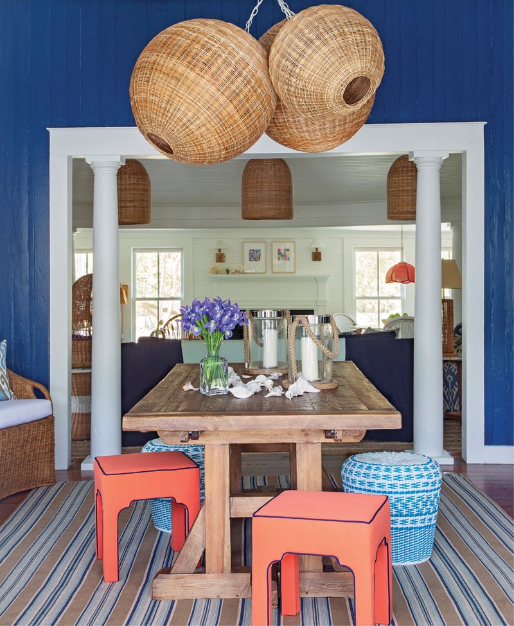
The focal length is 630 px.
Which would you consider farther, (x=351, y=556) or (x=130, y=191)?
(x=130, y=191)

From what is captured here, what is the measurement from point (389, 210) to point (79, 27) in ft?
9.42

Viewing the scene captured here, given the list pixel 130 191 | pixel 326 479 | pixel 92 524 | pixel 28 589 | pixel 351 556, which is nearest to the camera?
pixel 351 556

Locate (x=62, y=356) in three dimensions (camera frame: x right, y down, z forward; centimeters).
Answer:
(-140, 31, 454)

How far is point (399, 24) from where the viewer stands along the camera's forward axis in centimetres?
457

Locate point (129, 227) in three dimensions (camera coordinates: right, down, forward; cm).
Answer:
(-212, -142, 1057)

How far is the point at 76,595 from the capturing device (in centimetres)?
255

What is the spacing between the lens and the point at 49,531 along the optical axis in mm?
3273

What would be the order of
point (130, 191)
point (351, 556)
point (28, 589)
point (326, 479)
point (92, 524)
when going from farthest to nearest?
point (130, 191) > point (326, 479) > point (92, 524) > point (28, 589) > point (351, 556)

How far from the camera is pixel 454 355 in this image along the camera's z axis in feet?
20.7

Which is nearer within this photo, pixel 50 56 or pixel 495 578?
pixel 495 578

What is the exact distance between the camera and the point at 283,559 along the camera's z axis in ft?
7.48

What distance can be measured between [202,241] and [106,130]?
708 centimetres

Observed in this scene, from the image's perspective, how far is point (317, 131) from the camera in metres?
1.72

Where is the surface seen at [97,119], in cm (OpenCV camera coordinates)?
(-115, -140, 458)

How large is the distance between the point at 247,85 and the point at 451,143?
3.42m

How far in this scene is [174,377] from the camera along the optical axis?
131 inches

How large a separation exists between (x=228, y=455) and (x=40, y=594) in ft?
3.11

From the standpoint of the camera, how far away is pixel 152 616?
2.38 m

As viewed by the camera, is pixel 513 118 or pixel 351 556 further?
pixel 513 118

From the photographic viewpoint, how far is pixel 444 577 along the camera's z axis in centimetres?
272

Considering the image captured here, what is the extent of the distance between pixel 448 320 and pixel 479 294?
2139 millimetres

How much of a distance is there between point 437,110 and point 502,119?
478 mm
